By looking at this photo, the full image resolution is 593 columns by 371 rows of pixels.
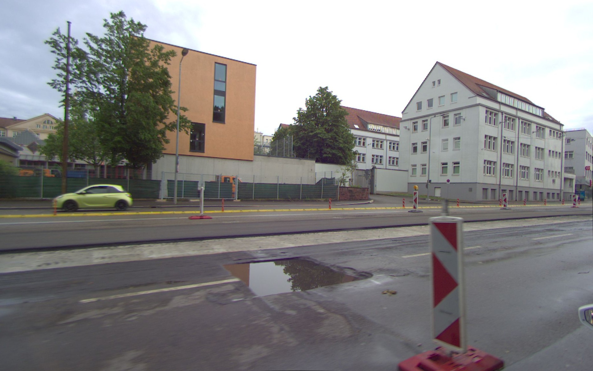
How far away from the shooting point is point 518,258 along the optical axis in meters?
6.78

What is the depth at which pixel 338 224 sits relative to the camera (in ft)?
36.8

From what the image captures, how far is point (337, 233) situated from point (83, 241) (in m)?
6.88

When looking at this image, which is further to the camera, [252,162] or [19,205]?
[252,162]

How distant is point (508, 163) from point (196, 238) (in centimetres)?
5832

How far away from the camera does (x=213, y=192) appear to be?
26.2 metres

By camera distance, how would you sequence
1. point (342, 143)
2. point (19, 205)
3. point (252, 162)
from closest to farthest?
point (19, 205)
point (252, 162)
point (342, 143)

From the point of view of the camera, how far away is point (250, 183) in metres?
28.0

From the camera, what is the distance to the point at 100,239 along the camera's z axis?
755 centimetres

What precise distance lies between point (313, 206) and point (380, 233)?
929 cm

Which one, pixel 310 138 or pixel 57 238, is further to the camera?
pixel 310 138

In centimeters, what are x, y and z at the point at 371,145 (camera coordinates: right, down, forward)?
(1840, -1035, 7686)

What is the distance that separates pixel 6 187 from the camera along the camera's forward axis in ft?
64.2

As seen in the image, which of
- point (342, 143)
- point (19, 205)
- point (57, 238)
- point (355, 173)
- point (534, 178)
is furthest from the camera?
point (534, 178)

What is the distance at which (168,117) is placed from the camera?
29240 mm

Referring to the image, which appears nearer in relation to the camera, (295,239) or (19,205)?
(295,239)

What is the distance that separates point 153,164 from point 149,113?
8.01 meters

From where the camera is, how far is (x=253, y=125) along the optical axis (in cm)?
3333

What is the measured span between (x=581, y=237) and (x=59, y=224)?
55.0ft

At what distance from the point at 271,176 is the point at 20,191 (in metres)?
21.1

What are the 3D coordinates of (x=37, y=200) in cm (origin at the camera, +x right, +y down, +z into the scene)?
(-1691, 81, 1968)

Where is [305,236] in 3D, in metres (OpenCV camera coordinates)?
(0.21, 1.41, 9.21)

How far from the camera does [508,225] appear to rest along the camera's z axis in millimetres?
13206
